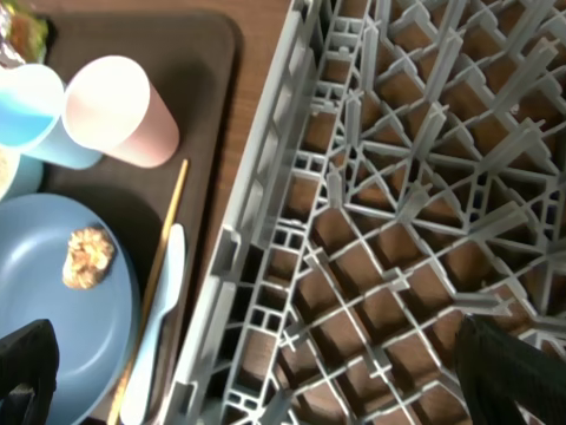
Q1. To keep a napkin apart from the pink cup, which side of the photo, left or right, should it be placed on?
A1. right

Q2. Should a centred tool travel towards or away from the right side of the frame to grab the pink cup?
A2. away from

